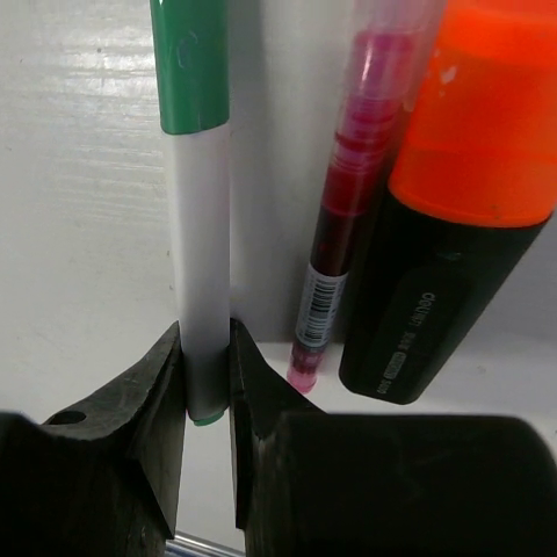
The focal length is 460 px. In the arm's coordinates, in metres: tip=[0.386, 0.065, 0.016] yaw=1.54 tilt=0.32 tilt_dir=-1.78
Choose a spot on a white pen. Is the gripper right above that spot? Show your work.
White pen: at (199, 232)
Going straight down, the gripper lands at: (211, 325)
Gap right in the image ~ 0.005 m, after correcting for the viewing angle (in raw pixels, the point is left of the landing spot)
Gap up in the image ~ 0.055 m
Image right, in the arm's axes = (cos(yaw), sin(yaw)) = (cos(1.54), sin(1.54)) = (0.031, 1.000)
Image up, in the arm's axes = (-sin(yaw), cos(yaw)) = (-1.000, 0.031)
Move = gap right * image right + gap up * image up = 0.005 * (0.031, 1.000) + 0.055 * (-1.000, 0.031) = (-0.055, 0.007) m
New position = tip + move = (0.386, 0.065) + (-0.055, 0.007) = (0.331, 0.072) m
Length of the move = sqrt((-0.055)**2 + 0.007**2) = 0.055 m
Lined up (within 0.02 m)? 0.055 >= 0.02, so no
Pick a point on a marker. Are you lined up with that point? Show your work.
Marker: at (431, 302)
Going straight down, the gripper lands at: (211, 325)
Gap right in the image ~ 0.056 m
Gap up in the image ~ 0.049 m
Image right, in the arm's axes = (cos(yaw), sin(yaw)) = (cos(1.54), sin(1.54)) = (0.031, 1.000)
Image up, in the arm's axes = (-sin(yaw), cos(yaw)) = (-1.000, 0.031)
Move = gap right * image right + gap up * image up = 0.056 * (0.031, 1.000) + 0.049 * (-1.000, 0.031) = (-0.047, 0.058) m
New position = tip + move = (0.386, 0.065) + (-0.047, 0.058) = (0.339, 0.123) m
Length of the move = sqrt((-0.047)**2 + 0.058**2) = 0.075 m
Lined up (within 0.02 m)? 0.075 >= 0.02, so no
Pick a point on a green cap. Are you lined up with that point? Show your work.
Green cap: at (193, 70)
Going straight down, the gripper lands at: (211, 325)
Gap right in the image ~ 0.004 m
Gap up in the image ~ 0.088 m
Image right, in the arm's axes = (cos(yaw), sin(yaw)) = (cos(1.54), sin(1.54)) = (0.031, 1.000)
Image up, in the arm's axes = (-sin(yaw), cos(yaw)) = (-1.000, 0.031)
Move = gap right * image right + gap up * image up = 0.004 * (0.031, 1.000) + 0.088 * (-1.000, 0.031) = (-0.088, 0.007) m
New position = tip + move = (0.386, 0.065) + (-0.088, 0.007) = (0.298, 0.072) m
Length of the move = sqrt((-0.088)**2 + 0.007**2) = 0.088 m
Lined up (within 0.02 m)? 0.088 >= 0.02, so no
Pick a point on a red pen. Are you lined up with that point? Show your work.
Red pen: at (344, 197)
Going straight down, the gripper lands at: (211, 325)
Gap right in the image ~ 0.033 m
Gap up in the image ~ 0.066 m
Image right, in the arm's axes = (cos(yaw), sin(yaw)) = (cos(1.54), sin(1.54)) = (0.031, 1.000)
Image up, in the arm's axes = (-sin(yaw), cos(yaw)) = (-1.000, 0.031)
Move = gap right * image right + gap up * image up = 0.033 * (0.031, 1.000) + 0.066 * (-1.000, 0.031) = (-0.065, 0.035) m
New position = tip + move = (0.386, 0.065) + (-0.065, 0.035) = (0.321, 0.100) m
Length of the move = sqrt((-0.065)**2 + 0.035**2) = 0.074 m
Lined up (within 0.02 m)? 0.074 >= 0.02, so no
